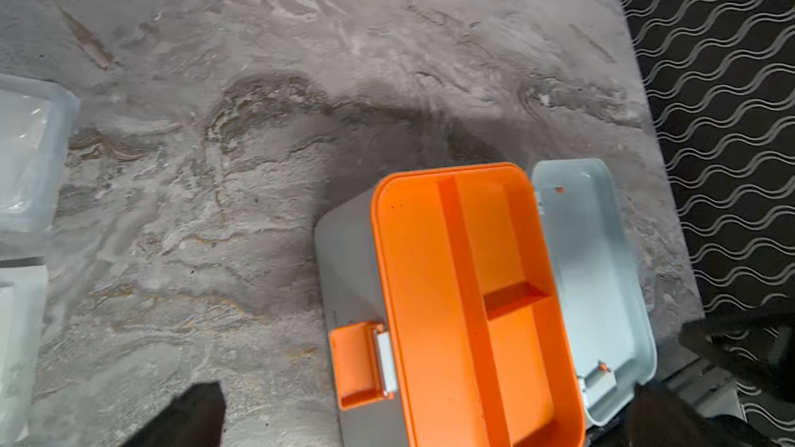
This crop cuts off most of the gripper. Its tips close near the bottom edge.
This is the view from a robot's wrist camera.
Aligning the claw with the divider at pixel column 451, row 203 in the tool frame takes 1.6 cm right and 8.5 cm down.
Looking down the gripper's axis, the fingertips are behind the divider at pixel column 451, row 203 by 22.4 cm.
